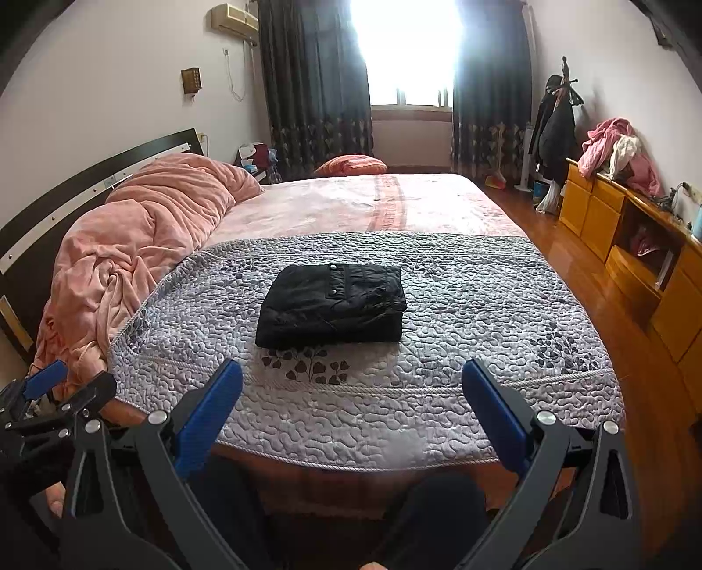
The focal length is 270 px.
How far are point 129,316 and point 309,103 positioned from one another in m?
3.103

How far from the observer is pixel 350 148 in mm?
2970

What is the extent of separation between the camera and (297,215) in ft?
3.948

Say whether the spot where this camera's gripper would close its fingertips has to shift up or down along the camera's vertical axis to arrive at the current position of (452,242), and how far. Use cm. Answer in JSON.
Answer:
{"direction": "up", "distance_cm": 19.3}

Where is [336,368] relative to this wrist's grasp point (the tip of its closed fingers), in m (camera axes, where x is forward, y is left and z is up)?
(0.399, 0.033, -0.128)

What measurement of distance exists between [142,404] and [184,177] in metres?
1.053

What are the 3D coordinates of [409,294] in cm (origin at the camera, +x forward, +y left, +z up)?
(68.4, -14.7, -1.9)

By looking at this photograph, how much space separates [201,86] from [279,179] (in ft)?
4.994

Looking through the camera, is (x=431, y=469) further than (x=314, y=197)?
No

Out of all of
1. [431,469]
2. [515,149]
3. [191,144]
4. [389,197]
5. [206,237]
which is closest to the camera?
[431,469]

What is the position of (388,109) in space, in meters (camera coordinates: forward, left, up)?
(2.730, -0.435, 2.149)

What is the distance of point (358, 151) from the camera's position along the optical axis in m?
2.971

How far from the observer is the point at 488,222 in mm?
1005

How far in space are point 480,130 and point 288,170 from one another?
2.496m

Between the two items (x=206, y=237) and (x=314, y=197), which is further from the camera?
(x=314, y=197)

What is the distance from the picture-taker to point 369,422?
440 mm

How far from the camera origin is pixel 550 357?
0.468 metres

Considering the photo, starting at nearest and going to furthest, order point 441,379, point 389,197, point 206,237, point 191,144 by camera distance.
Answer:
point 441,379, point 206,237, point 389,197, point 191,144

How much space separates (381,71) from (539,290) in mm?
3223

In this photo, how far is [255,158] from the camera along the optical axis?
2.328m

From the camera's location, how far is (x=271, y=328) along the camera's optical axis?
549mm

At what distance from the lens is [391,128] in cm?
285.0

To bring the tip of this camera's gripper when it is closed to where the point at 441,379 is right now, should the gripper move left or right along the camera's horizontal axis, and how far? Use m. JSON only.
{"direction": "right", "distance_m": 0.173}

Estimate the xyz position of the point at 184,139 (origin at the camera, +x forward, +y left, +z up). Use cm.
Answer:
(155.4, 129.7, 114.9)

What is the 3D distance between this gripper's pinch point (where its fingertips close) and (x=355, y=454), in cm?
36.1

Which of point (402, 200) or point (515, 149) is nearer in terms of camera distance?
point (402, 200)

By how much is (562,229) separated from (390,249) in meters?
2.161
